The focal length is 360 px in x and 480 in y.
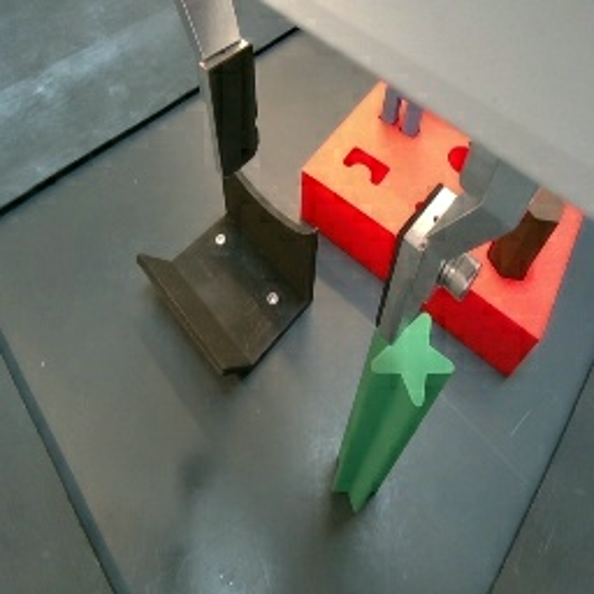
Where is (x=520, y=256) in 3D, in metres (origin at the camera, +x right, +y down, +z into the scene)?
(0.180, -0.024, 0.280)

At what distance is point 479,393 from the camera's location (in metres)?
0.306

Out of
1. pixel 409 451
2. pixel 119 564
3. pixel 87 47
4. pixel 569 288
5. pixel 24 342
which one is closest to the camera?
pixel 119 564

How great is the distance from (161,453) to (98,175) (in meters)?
0.270

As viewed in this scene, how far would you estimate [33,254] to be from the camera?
36.4 cm

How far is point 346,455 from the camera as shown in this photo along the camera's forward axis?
0.218 metres

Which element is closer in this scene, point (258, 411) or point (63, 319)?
point (258, 411)

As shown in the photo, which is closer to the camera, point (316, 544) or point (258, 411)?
point (316, 544)

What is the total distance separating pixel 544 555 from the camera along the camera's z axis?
0.234m

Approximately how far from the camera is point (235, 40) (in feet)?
0.475

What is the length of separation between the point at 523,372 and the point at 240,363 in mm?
246

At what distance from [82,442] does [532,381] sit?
376 mm

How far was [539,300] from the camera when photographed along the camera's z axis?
0.288 meters

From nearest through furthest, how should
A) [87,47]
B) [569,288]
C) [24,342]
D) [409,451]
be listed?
[409,451], [24,342], [569,288], [87,47]

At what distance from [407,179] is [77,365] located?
325 mm

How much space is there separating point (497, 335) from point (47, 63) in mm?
509

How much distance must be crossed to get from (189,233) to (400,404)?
11.23 inches

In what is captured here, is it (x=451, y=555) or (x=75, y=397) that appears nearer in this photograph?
(x=451, y=555)

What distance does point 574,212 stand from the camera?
0.333 m

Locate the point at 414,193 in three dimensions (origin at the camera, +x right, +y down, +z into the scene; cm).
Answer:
(11.6, -7.3, 33.9)

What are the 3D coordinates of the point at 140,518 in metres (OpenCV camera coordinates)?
(-0.108, 0.121, 0.260)

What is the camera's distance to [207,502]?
26.5 centimetres

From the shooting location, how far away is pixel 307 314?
33.8 cm
